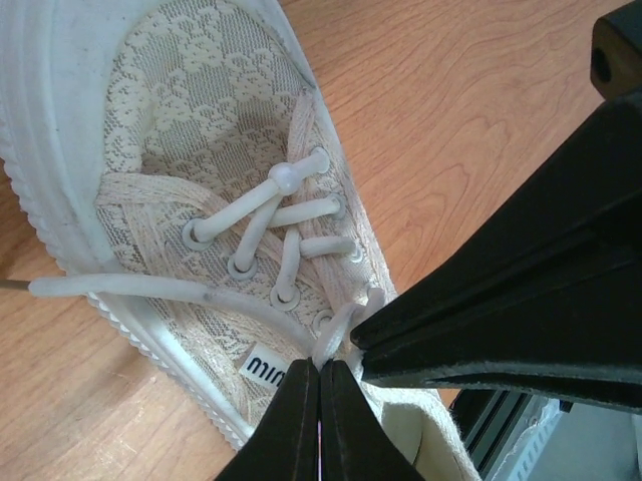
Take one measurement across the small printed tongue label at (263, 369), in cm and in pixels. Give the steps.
Physical size ≈ 1.0 cm
Edges: (256, 382), (274, 352)
Size in pixels = √((274 − 256)² + (382 − 352)²) = 35 px
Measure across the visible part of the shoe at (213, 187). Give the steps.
Physical size ≈ 9.5 cm
Edges: (49, 251), (338, 140)
Size in pixels = √((338 − 49)² + (251 − 140)²) = 310 px
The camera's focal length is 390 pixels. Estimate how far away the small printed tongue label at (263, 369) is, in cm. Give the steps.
Distance = focal length × physical size / size in pixels = 390 × 1.0 / 35 = 11.1 cm
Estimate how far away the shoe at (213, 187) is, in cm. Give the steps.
Distance = focal length × physical size / size in pixels = 390 × 9.5 / 310 = 12.0 cm
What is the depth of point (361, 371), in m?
0.098
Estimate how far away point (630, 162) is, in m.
0.063
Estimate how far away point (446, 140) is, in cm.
24.7
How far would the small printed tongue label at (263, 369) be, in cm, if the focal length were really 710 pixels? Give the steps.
Distance = focal length × physical size / size in pixels = 710 × 1.0 / 35 = 20.3 cm
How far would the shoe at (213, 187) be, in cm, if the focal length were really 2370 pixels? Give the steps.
Distance = focal length × physical size / size in pixels = 2370 × 9.5 / 310 = 72.6 cm
